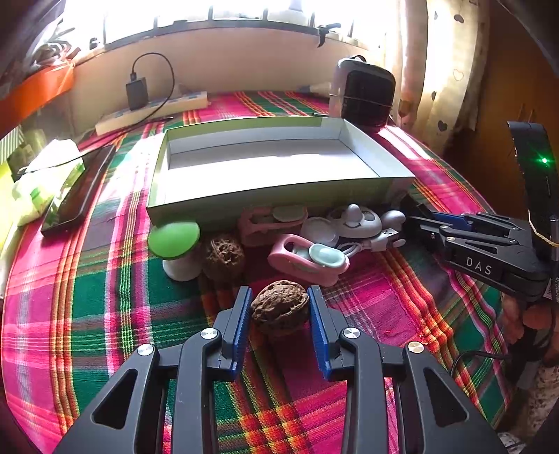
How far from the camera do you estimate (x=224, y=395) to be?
0.293 feet

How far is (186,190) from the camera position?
0.185 m

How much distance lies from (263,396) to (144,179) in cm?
22.9

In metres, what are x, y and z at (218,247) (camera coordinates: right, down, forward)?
(-0.036, 0.006, 0.123)

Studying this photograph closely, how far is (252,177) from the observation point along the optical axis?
0.678 feet

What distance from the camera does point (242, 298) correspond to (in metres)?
0.104

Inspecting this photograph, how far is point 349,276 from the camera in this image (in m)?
0.146

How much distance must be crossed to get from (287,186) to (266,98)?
0.425m

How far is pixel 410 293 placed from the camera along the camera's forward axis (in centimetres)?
13.9

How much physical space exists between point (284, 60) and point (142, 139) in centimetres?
43.9

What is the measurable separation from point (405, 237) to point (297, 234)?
0.109 meters

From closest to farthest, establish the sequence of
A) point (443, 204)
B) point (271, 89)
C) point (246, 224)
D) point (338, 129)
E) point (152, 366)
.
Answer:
point (152, 366), point (246, 224), point (443, 204), point (338, 129), point (271, 89)

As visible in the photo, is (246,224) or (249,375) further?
(246,224)

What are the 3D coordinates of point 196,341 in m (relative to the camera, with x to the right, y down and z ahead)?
(-0.031, 0.040, 0.071)

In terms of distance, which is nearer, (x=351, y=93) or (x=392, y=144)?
(x=351, y=93)

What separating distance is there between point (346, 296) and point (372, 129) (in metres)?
0.331

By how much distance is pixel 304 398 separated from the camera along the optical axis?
3.62 inches

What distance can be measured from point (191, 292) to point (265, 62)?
1.931 ft

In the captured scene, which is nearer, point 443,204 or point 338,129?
point 443,204

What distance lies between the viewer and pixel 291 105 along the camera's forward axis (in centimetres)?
41.0

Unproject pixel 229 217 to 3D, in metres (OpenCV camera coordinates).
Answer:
(-0.035, -0.014, 0.150)

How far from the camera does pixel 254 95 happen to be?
456 mm

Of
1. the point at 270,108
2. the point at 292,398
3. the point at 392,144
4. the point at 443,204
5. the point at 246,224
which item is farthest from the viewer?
the point at 270,108
